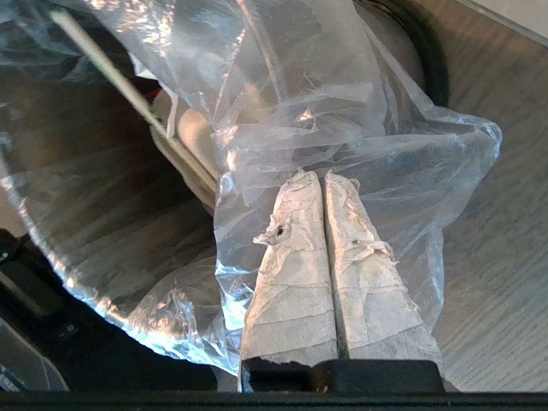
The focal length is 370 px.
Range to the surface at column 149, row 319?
179 mm

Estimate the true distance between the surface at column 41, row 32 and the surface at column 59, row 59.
17 mm

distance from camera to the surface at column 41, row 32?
185 mm

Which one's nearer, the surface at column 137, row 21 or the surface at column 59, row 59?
The surface at column 137, row 21

